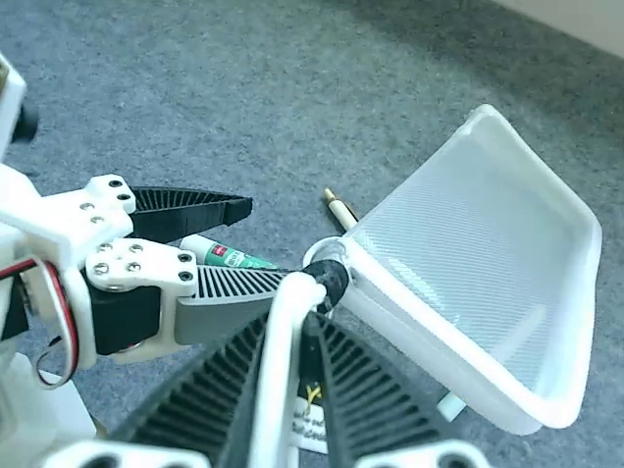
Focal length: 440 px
front-most of point (36,215), point (356,107): Point (36,215).
front-most of point (203,384), point (216,325): Point (203,384).
front-most of point (407,311), point (582,31): Point (407,311).
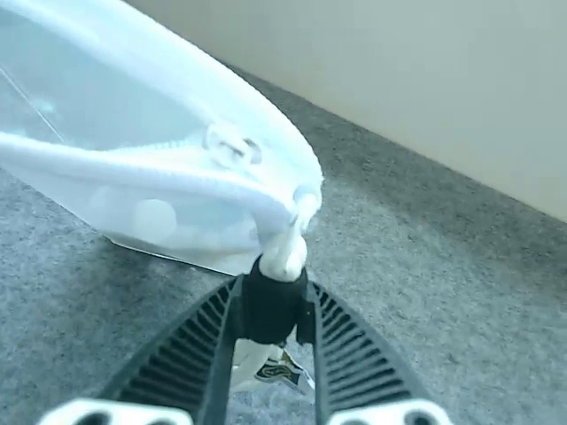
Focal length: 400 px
front-most of point (552,16), point (88,336): Point (88,336).
front-most of point (547,34), point (89,341): Point (89,341).
front-most of point (542,319), point (61,367): Point (61,367).
